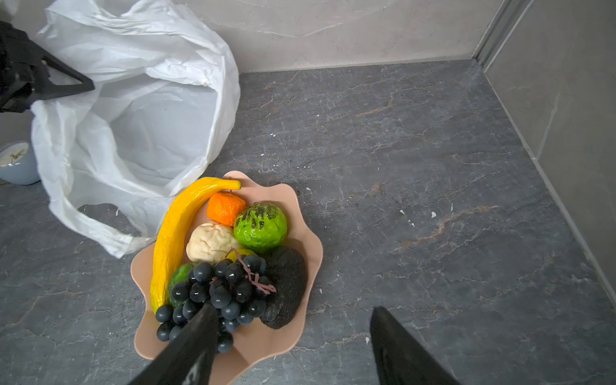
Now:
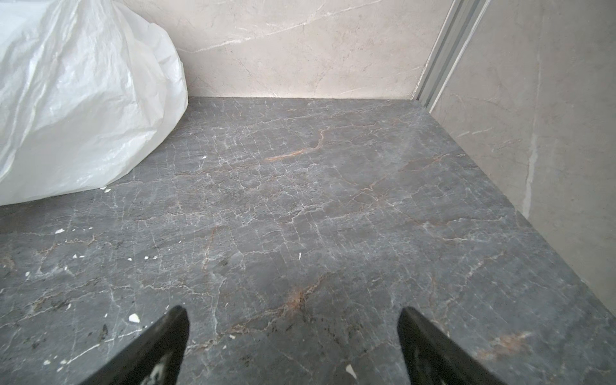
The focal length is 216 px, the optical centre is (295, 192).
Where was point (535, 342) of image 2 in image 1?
[499, 209]
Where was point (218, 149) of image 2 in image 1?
[325, 110]
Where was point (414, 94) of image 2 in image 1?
[475, 51]
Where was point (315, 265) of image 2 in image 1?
[387, 173]
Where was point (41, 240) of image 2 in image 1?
[257, 158]
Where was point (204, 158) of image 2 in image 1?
[318, 116]
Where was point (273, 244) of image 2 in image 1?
[364, 163]
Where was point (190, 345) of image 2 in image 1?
[333, 198]
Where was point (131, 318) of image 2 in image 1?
[307, 188]
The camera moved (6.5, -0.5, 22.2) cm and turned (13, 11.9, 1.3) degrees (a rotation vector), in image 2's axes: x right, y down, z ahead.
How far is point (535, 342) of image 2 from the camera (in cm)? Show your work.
Same point in image 1: (499, 209)
Lens distortion: small, but non-square pixels can throw off triangulation
Estimated depth ≈ 16.5 cm
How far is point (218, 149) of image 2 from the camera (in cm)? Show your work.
Same point in image 1: (325, 110)
Lens distortion: small
With the camera's turn undone = (325, 110) rotated by (-13, -11.9, -1.3) degrees = (278, 163)
Parallax in x = 278 - 218 = 60 px
Pixels from centre = 278 - 295 = -17 px
Depth = (focal length · move right - pixels from centre · move ahead) / parallax = (216 · 6.5 - (-17) · 22.2) / 60 = (1404 - (-377.4)) / 60 = 1781.4 / 60 = 29.7 cm
